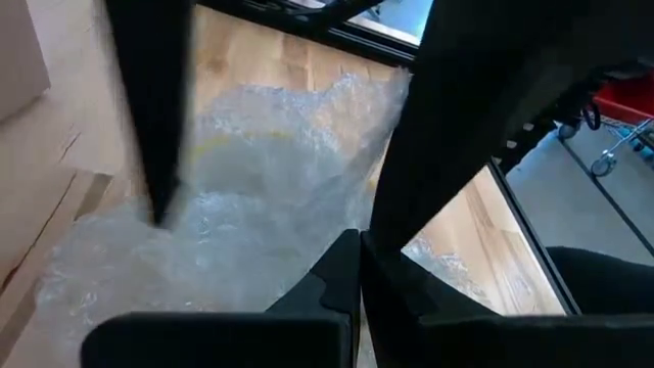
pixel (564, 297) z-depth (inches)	12
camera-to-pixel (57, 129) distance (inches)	9
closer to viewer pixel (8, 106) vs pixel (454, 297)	pixel (454, 297)
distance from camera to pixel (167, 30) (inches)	2
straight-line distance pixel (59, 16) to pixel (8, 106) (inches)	6
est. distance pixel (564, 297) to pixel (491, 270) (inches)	3
